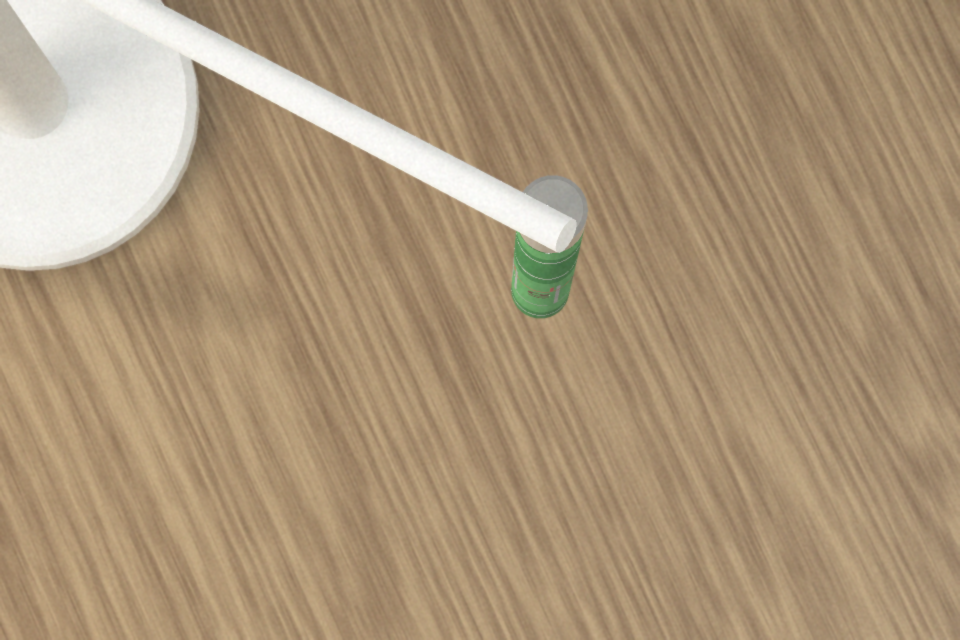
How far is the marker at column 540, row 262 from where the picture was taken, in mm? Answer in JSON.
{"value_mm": 587}

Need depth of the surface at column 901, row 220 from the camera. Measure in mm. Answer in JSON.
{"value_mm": 888}

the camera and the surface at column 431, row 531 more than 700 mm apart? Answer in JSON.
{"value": true}

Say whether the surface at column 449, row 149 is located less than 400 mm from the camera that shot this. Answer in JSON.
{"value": false}

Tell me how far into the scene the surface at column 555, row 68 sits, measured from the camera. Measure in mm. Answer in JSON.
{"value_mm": 894}

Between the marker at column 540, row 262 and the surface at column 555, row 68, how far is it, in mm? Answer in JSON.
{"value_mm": 315}

